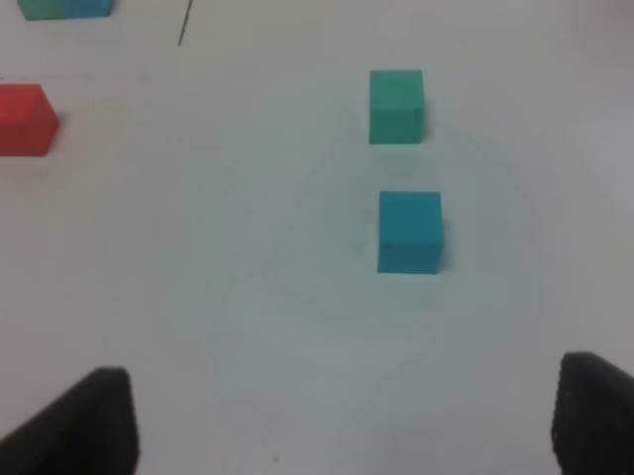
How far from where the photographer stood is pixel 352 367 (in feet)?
1.196

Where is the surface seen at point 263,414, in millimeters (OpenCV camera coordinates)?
(-32, 101, 349)

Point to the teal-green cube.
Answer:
(397, 107)

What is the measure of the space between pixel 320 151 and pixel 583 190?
19.6cm

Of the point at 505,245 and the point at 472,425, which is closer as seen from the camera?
the point at 472,425

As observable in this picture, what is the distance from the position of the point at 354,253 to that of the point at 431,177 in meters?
0.091

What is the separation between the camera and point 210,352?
14.69 inches

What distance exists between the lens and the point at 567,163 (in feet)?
1.496

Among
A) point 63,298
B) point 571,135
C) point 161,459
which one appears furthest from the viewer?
point 571,135

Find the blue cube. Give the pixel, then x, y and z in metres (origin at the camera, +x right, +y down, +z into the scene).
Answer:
(410,232), at (0.057, -0.004, 0.378)

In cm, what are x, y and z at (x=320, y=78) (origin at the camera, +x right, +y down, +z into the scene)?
(0.1, -13.8, 52.2)

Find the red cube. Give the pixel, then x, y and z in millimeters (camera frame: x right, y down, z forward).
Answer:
[24, 120], at (-220, -88, 456)

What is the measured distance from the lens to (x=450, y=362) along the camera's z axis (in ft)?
1.195

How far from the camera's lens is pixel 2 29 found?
57.8cm

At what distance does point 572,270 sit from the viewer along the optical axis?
40.1cm

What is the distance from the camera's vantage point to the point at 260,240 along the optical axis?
16.64 inches

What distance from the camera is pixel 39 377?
36.7 centimetres

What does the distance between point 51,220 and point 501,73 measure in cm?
38.0

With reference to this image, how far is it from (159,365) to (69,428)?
28.6 centimetres

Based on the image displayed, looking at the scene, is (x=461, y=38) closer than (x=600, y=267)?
No
